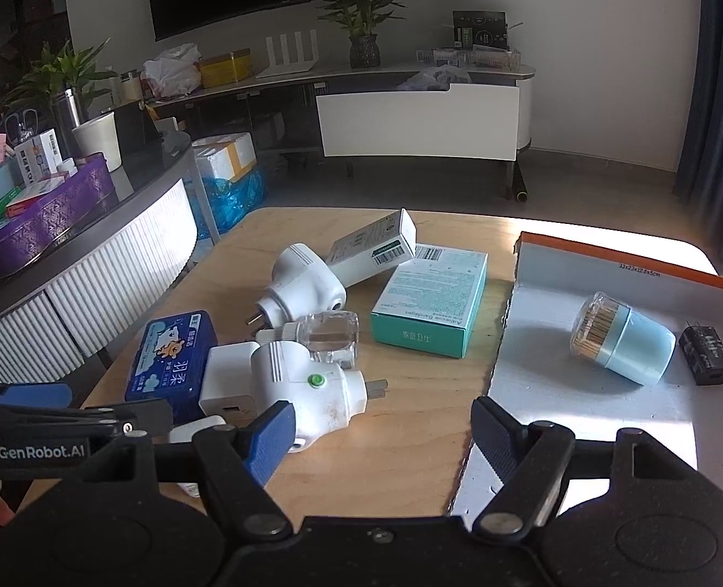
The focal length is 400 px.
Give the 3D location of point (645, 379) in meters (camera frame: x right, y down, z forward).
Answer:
(0.186, 0.055, 0.215)

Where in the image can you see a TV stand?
(418, 118)

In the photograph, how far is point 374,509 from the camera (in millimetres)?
197

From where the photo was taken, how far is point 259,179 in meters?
1.362

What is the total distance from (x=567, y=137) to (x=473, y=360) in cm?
143.8

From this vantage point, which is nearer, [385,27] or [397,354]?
[397,354]

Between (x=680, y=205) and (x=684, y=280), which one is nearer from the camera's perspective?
(x=684, y=280)

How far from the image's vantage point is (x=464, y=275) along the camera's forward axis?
0.985 feet

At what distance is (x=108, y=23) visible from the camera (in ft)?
4.556

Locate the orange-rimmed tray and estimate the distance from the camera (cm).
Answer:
(543,303), 30.6 cm

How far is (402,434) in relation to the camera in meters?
0.234

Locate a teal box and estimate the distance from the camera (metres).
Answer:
(431,303), 0.280 metres

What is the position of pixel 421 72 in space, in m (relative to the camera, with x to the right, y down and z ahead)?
(0.165, -0.644, 1.047)

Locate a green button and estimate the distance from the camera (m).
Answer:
(316, 379), 0.213 m

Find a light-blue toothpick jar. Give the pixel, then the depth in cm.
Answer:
(623, 338), 21.7 cm

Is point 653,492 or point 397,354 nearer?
point 653,492

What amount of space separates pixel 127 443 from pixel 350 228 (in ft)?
1.228

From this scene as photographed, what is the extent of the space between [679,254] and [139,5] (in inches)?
84.22

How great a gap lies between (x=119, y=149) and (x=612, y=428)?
0.850 m

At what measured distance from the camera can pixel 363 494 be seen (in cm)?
20.5

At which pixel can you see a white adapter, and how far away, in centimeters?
(299, 292), 29.1 centimeters

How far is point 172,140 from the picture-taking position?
694mm

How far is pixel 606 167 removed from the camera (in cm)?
133.9
